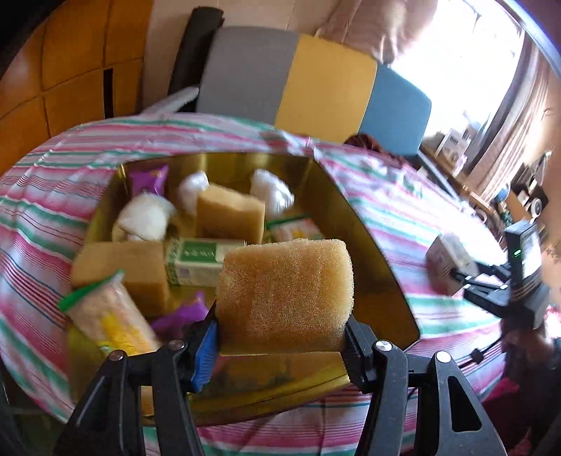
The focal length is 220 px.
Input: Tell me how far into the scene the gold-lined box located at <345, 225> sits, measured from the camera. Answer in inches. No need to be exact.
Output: ~10 in
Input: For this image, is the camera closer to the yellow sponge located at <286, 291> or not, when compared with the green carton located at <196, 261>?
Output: Yes
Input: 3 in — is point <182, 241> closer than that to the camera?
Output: No
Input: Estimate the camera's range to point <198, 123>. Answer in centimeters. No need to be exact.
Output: ~40 cm
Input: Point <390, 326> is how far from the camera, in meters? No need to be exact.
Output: ~0.19 m
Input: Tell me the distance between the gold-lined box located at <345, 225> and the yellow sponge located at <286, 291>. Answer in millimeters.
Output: ~179 mm
